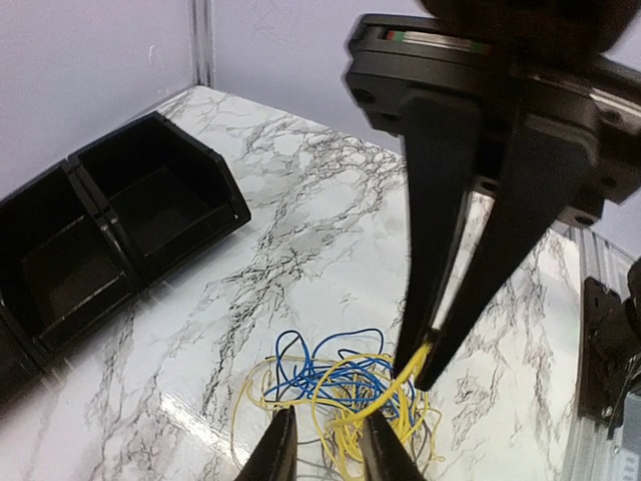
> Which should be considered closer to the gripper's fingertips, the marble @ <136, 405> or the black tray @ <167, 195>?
The marble.
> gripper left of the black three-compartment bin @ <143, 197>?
No.
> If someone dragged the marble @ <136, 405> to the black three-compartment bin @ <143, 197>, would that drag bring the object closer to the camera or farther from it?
Farther.
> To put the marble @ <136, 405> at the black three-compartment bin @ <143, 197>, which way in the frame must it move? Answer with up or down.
Up.
